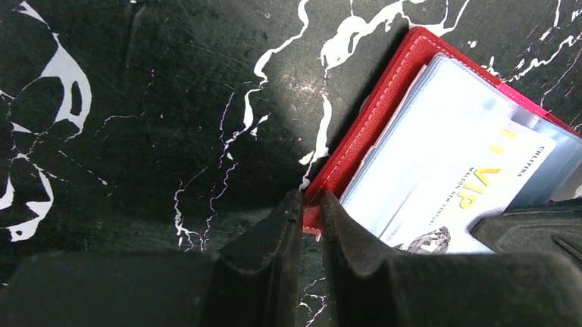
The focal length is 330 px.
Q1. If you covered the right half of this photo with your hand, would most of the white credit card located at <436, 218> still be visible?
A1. no

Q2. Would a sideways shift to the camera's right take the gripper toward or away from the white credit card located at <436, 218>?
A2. toward

